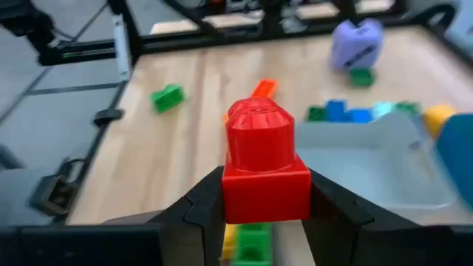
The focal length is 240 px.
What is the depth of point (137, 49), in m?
0.623
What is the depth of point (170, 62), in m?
0.602
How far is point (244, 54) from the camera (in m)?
0.595
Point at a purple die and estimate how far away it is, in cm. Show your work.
Pixel: (357, 41)
Endpoints: (356, 26), (356, 68)
Apparent size = 68 - 26 = 42 px
Real size ~ 7.9 cm
Distance = focal length * real size / apparent size = 240 * 7.9 / 42 = 45.1 cm
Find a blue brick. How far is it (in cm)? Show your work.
Pixel: (335, 104)
Endpoints: (326, 110), (344, 110)
Apparent size = 344 - 326 = 18 px
Real size ~ 3.0 cm
Distance = focal length * real size / apparent size = 240 * 3.0 / 18 = 40.0 cm
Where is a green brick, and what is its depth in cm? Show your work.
Pixel: (166, 98)
Endpoints: (154, 104), (181, 89)
Apparent size = sqrt((181 - 154)**2 + (104 - 89)**2) = 31 px
Real size ~ 6.3 cm
Distance = focal length * real size / apparent size = 240 * 6.3 / 31 = 48.8 cm
